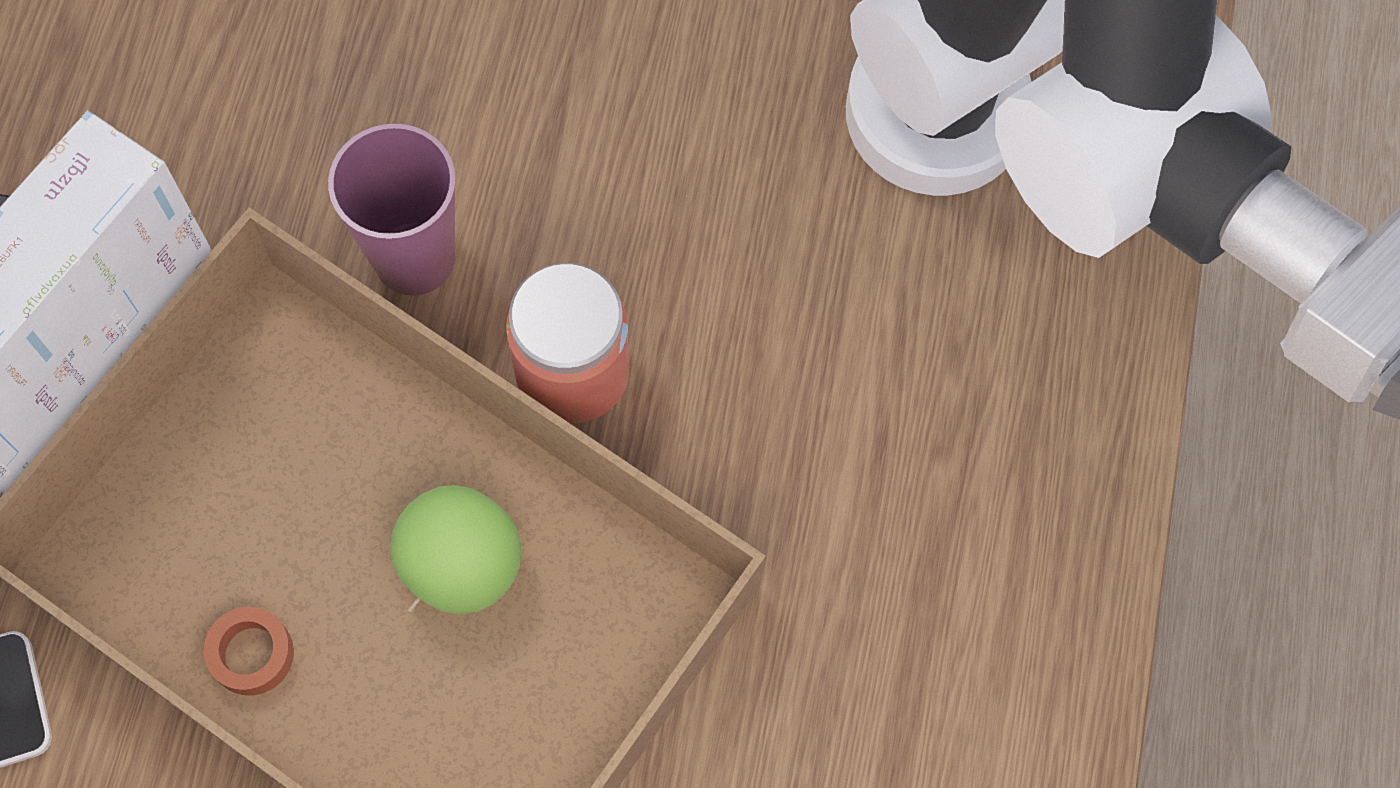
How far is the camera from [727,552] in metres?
1.148

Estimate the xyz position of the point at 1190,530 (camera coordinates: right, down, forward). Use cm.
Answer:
(48.4, 13.5, 192.8)

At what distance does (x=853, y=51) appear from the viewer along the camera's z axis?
1.318m

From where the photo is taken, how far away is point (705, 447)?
122.2 cm

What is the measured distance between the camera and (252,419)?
1.219m

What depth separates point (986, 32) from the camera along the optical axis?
3.657 ft

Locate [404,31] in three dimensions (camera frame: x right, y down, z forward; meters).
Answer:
(-0.199, -0.244, 1.316)

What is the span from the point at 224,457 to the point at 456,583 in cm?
19.2

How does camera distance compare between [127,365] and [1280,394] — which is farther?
[1280,394]

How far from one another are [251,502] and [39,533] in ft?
0.416

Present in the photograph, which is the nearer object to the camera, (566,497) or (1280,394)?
(566,497)

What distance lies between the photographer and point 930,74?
114.5 centimetres

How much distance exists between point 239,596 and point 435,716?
14.1 cm

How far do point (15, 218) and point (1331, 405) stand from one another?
1367 mm

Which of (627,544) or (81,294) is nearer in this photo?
(81,294)

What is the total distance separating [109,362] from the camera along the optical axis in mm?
1154

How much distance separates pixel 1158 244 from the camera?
4.183 feet
